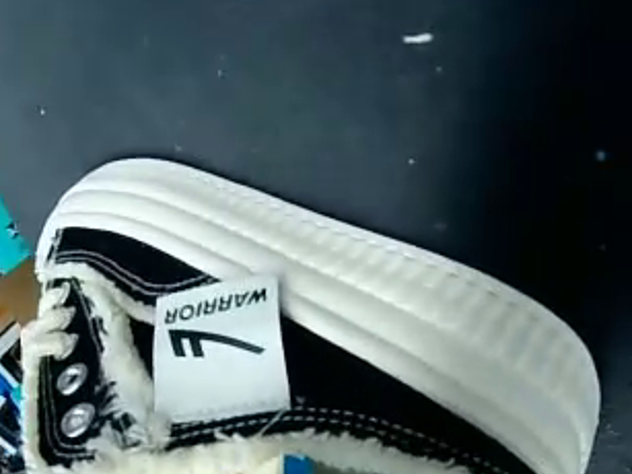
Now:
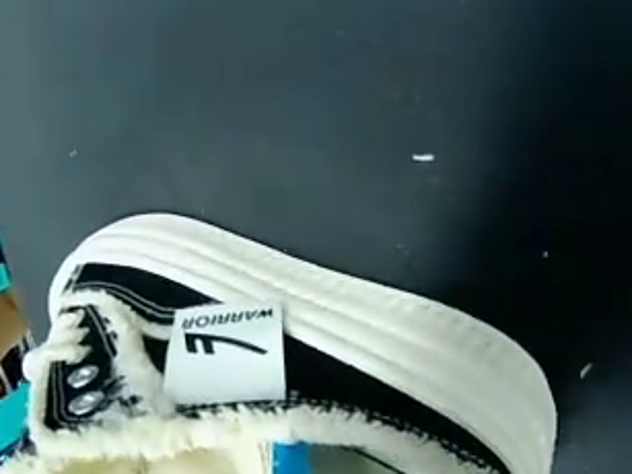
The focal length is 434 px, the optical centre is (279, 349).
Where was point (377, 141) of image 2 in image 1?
[357, 36]
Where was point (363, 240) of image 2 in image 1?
[361, 159]
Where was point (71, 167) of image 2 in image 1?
[47, 130]
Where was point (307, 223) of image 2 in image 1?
[294, 147]
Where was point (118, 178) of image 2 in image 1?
[92, 131]
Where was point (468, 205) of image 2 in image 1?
[486, 103]
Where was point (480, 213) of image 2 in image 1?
[503, 113]
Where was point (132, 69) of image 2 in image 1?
[77, 15]
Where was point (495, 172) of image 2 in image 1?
[515, 58]
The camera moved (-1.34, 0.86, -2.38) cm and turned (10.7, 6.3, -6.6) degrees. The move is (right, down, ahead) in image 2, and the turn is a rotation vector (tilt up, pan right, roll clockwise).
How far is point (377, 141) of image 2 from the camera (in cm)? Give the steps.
Same point in image 1: (357, 36)
Lens distortion: too large to triangulate
Depth ≈ 11.4 cm
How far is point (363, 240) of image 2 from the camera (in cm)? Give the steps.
Same point in image 1: (361, 159)
Lens distortion: too large to triangulate
Depth ≈ 13.7 cm
